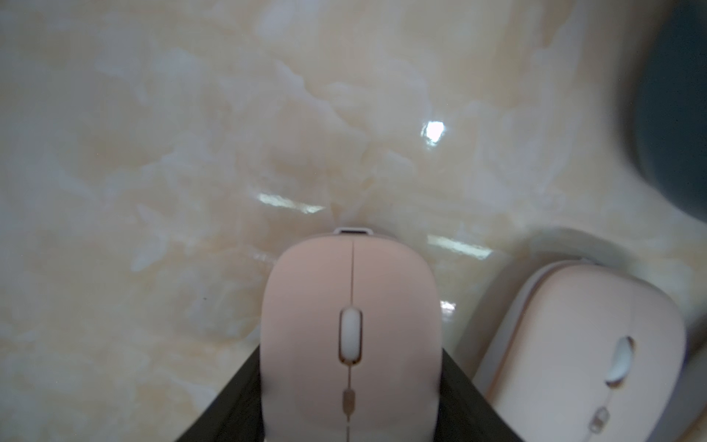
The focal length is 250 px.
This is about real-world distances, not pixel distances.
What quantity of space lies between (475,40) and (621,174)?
0.213ft

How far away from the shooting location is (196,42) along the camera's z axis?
0.077 m

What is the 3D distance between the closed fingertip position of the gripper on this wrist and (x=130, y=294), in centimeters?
9.1

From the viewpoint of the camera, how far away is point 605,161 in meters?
0.082

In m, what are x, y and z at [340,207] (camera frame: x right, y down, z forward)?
(-0.004, -0.003, 0.089)

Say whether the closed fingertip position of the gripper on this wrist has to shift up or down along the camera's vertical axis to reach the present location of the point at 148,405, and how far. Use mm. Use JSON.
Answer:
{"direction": "down", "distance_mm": 31}

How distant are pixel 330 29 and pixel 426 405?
4.17 inches

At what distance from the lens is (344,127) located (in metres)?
0.082

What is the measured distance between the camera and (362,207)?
89 mm

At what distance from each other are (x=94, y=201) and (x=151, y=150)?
0.099 ft

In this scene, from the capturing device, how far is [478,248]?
9.1cm

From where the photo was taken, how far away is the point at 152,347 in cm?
10.6

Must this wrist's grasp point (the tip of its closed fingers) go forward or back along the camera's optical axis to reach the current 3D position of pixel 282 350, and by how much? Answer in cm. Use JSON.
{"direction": "back", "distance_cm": 2.7}

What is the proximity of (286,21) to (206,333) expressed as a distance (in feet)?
0.370

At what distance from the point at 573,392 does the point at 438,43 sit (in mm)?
107

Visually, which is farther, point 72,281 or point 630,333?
point 72,281

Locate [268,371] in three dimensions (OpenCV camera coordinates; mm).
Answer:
(-23, 40, 68)

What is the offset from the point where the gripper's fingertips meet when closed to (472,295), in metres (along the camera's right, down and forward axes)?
(0.047, -0.022, 0.001)

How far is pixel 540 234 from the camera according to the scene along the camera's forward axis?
8.9cm

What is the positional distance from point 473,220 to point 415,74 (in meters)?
0.051

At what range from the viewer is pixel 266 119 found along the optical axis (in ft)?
0.269

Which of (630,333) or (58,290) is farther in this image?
(58,290)

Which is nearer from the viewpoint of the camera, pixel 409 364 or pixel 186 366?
pixel 409 364

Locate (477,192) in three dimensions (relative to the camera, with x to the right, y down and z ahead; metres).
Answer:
(0.044, -0.008, 0.086)

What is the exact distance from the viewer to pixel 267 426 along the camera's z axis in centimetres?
6.8
